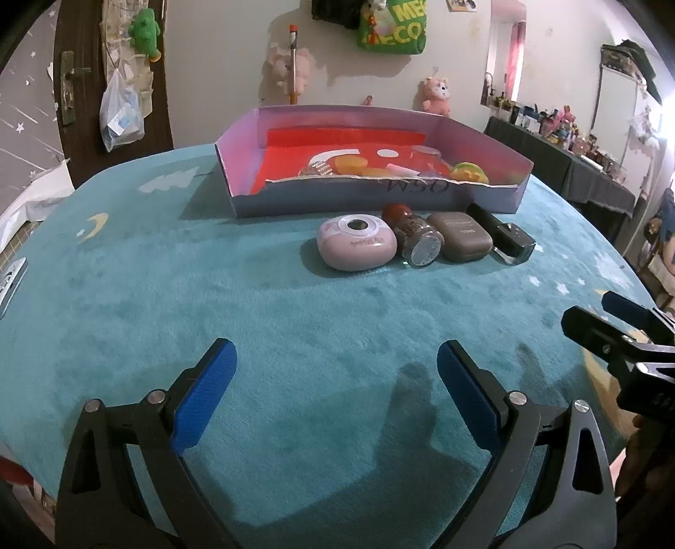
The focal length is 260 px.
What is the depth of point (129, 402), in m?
0.088
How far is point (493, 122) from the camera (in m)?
1.150
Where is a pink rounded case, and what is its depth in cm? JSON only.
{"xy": [356, 248], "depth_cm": 15.4}
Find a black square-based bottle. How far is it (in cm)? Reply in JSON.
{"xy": [503, 236], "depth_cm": 18.3}
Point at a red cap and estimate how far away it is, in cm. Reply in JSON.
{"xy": [396, 213], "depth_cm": 18.5}
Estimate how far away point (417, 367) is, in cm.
11.9
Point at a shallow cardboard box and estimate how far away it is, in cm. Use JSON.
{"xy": [371, 198], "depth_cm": 20.9}
